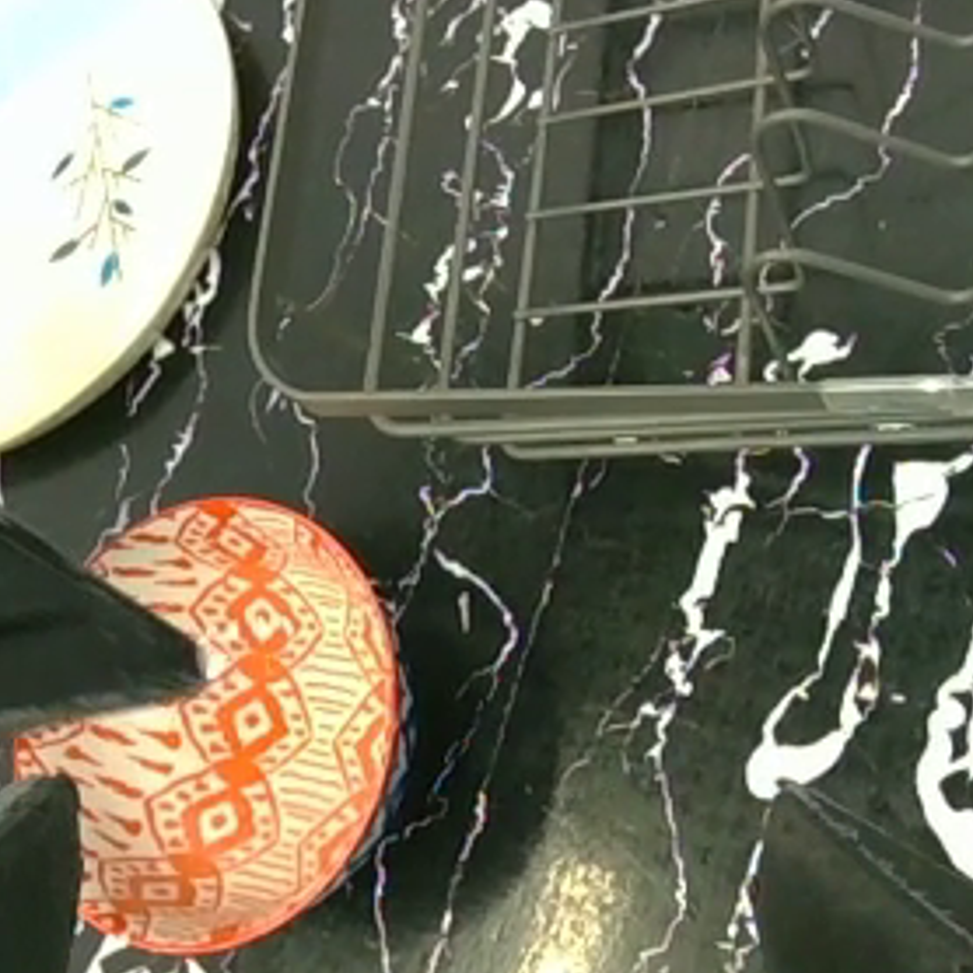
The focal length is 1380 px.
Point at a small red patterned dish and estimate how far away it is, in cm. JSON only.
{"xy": [232, 803], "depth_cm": 33.0}
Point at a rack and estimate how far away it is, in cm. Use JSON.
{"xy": [813, 117], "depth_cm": 36.9}
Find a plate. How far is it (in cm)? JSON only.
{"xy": [12, 197], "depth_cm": 49.9}
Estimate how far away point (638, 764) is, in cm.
35.4
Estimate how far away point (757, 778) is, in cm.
34.0
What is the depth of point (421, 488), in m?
0.402
